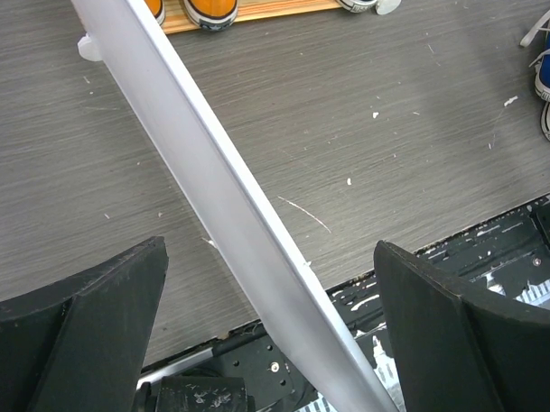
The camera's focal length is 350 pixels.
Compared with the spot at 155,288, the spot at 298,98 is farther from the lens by 13 inches.
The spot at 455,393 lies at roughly 3 inches from the camera.
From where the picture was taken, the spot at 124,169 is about 16 inches away.
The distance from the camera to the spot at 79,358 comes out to 3 inches.
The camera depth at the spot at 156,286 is 5 inches.
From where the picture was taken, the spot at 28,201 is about 15 inches away.
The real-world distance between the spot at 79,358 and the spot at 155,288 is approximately 2 inches.
